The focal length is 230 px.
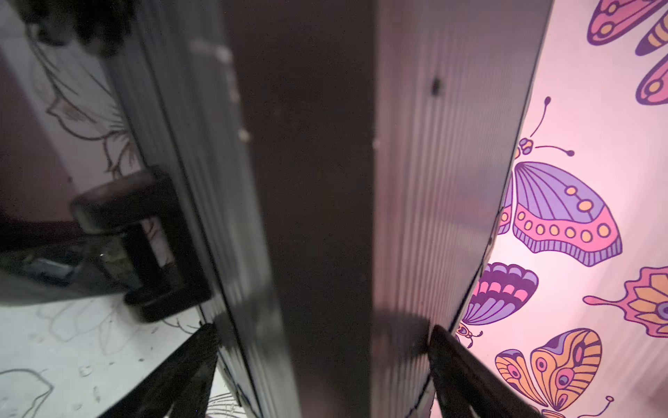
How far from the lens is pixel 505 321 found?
0.40m

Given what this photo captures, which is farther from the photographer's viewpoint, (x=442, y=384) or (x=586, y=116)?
(x=586, y=116)

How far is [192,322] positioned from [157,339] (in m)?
0.01

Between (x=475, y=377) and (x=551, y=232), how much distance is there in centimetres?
35.6

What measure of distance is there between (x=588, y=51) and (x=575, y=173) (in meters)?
0.12

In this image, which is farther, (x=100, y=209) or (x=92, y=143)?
(x=92, y=143)

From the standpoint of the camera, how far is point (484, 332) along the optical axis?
435 millimetres

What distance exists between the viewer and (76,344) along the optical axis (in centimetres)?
8.9

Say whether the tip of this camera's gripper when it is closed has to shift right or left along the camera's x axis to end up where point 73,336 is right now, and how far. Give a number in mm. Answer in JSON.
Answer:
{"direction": "left", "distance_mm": 94}

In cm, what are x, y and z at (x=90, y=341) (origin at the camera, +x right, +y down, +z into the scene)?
(-9.2, 5.0, 9.2)

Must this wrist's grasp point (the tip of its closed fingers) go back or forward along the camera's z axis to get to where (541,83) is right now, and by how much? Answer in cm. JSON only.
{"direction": "forward", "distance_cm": 16.6}

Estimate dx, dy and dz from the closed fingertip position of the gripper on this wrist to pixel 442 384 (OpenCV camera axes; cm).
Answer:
(4.2, 0.9, -1.2)

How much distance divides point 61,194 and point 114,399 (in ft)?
0.29

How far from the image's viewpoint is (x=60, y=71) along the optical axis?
0.236 ft

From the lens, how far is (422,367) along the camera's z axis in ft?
0.31

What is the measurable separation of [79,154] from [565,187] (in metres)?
0.43

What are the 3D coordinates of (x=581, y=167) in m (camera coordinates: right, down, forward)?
(0.297, -0.040, 0.267)

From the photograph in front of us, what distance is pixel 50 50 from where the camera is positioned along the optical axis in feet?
0.23

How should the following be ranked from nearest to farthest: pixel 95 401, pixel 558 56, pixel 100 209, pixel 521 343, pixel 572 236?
pixel 100 209 → pixel 95 401 → pixel 558 56 → pixel 572 236 → pixel 521 343

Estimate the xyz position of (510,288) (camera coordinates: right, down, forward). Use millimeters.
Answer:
(300, 125, 373)

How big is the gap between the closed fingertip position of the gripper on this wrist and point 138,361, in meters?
0.09

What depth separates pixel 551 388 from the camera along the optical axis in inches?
15.45

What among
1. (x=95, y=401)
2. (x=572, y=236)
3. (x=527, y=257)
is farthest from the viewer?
(x=527, y=257)

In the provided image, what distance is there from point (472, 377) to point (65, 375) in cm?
14.3

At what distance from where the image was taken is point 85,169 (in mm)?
81

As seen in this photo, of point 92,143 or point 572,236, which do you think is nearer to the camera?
point 92,143

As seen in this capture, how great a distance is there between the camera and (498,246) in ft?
1.18
